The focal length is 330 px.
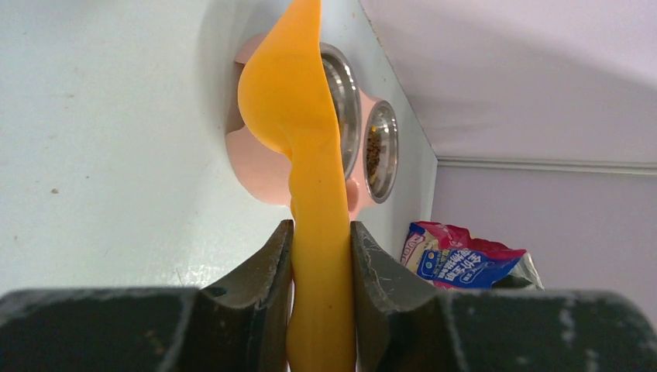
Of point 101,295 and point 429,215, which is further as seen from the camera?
point 429,215

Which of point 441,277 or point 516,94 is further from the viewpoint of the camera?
point 516,94

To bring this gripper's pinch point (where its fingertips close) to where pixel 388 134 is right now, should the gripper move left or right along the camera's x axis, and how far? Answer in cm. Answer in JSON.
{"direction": "right", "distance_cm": 8.6}

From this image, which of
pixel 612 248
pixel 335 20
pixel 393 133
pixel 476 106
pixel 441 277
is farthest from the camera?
pixel 612 248

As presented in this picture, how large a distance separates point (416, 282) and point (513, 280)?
23.10 inches

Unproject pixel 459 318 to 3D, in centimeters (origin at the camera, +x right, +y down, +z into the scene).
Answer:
(1.2, 1.3, 3.2)

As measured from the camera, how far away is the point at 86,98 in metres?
0.175

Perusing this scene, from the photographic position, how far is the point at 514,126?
81.2 cm

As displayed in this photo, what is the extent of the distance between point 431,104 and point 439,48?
20.0cm

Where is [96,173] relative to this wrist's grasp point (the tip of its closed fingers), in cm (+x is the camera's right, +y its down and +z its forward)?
(-12.7, -2.5, 3.3)

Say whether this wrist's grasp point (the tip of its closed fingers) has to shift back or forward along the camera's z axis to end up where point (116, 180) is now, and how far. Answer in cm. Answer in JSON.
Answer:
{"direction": "forward", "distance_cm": 4.2}

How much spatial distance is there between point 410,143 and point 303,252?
67.7cm

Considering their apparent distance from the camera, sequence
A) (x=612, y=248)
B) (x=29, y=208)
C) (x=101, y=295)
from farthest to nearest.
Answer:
(x=612, y=248) > (x=29, y=208) > (x=101, y=295)

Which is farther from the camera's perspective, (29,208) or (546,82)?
(546,82)

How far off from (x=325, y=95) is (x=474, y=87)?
61.7cm

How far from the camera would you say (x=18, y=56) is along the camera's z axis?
0.150m

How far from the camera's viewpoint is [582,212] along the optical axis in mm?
924

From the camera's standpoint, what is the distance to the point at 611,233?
0.885 meters

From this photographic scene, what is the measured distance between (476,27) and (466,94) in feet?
0.678

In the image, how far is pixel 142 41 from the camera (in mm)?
199

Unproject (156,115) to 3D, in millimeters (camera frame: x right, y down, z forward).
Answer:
(-111, -46, 211)

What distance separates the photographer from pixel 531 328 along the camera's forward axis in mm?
31

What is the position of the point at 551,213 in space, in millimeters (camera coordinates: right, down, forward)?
(638, 78, 956)

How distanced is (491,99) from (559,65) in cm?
14.8

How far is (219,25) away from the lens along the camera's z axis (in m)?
0.250

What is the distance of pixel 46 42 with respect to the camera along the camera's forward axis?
0.158 m

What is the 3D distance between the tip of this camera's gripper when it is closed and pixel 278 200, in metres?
0.162
